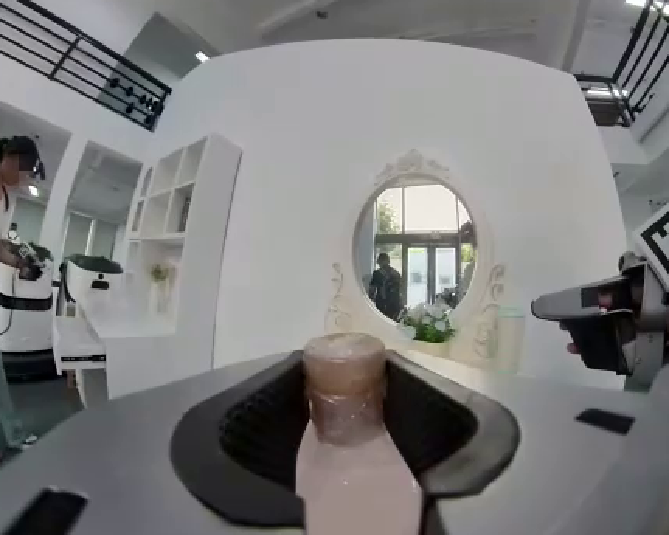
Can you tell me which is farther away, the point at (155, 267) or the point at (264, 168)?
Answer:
the point at (155, 267)
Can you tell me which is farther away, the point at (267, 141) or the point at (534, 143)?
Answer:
the point at (267, 141)
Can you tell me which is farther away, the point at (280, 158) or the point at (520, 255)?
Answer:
the point at (280, 158)
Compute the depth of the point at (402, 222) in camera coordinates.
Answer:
~856 millimetres
